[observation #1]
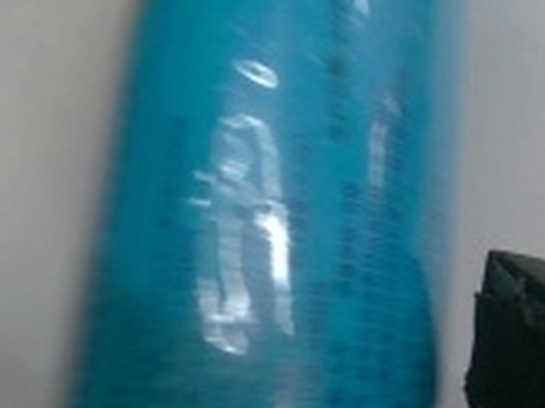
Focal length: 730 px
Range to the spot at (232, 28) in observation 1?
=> approx. 10.8 centimeters
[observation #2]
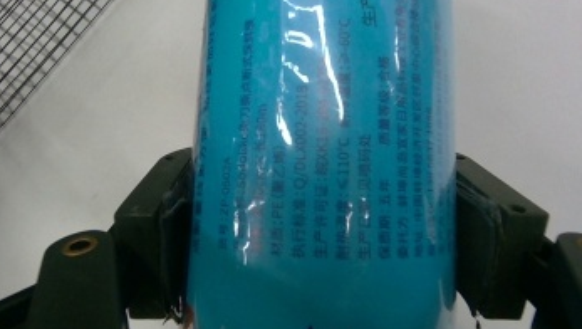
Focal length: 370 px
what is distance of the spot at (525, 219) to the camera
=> approx. 6.8 centimeters
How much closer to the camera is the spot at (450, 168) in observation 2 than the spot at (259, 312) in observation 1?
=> 2.0 centimeters
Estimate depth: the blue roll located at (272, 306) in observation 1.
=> approx. 9.5 centimeters
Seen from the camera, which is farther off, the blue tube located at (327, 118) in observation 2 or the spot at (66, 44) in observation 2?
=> the spot at (66, 44) in observation 2
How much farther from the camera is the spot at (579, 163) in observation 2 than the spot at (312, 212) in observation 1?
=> 6.2 centimeters
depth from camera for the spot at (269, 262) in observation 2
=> approx. 6.3 centimeters
